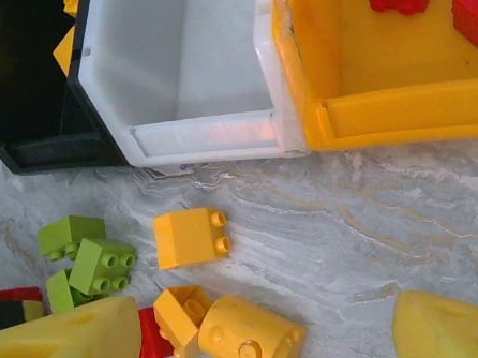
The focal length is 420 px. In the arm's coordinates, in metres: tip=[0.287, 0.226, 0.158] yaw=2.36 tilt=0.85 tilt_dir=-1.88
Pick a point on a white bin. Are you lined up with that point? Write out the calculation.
White bin: pixel (207, 129)
Where the gripper would land if it went straight down: (393, 294)
Error right in the image ≈ -0.082 m
Error up in the image ≈ 0.090 m
Image right, in the arm's axes = (cos(yaw), sin(yaw)) = (cos(2.36), sin(2.36)) = (-0.710, 0.704)
Image up, in the arm's axes = (-sin(yaw), cos(yaw)) = (-0.704, -0.710)
Move = error right × image right + error up × image up = -0.082 × (-0.710, 0.704) + 0.090 × (-0.704, -0.710) = (-0.005, -0.122) m
Target = tip + move = (0.287, 0.226) + (-0.005, -0.122) = (0.282, 0.104) m
Length of the move = √((-0.005)² + (-0.122)²) = 0.122 m
Lined up (within 0.02 m)? 0.122 ≥ 0.02, so no
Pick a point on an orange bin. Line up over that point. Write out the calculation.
Orange bin: pixel (432, 107)
Where the gripper would land if it went straight down: (393, 294)
Error right in the image ≈ 0.034 m
Error up in the image ≈ 0.079 m
Image right, in the arm's axes = (cos(yaw), sin(yaw)) = (cos(2.36), sin(2.36)) = (-0.710, 0.704)
Image up, in the arm's axes = (-sin(yaw), cos(yaw)) = (-0.704, -0.710)
Move = error right × image right + error up × image up = 0.034 × (-0.710, 0.704) + 0.079 × (-0.704, -0.710) = (-0.080, -0.032) m
Target = tip + move = (0.287, 0.226) + (-0.080, -0.032) = (0.207, 0.194) m
Length of the move = √((-0.080)² + (-0.032)²) = 0.086 m
Lined up before the move (within 0.02 m)? 0.086 ≥ 0.02, so no
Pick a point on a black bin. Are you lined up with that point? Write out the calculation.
Black bin: pixel (25, 150)
Where the gripper would land if it went straight down: (393, 294)
Error right in the image ≈ -0.241 m
Error up in the image ≈ 0.102 m
Image right, in the arm's axes = (cos(yaw), sin(yaw)) = (cos(2.36), sin(2.36)) = (-0.710, 0.704)
Image up, in the arm's axes = (-sin(yaw), cos(yaw)) = (-0.704, -0.710)
Move = error right × image right + error up × image up = -0.241 × (-0.710, 0.704) + 0.102 × (-0.704, -0.710) = (0.099, -0.242) m
Target = tip + move = (0.287, 0.226) + (0.099, -0.242) = (0.386, -0.016) m
Length of the move = √(0.099² + (-0.242)²) = 0.261 m
Lined up (within 0.02 m)? 0.261 ≥ 0.02, so no
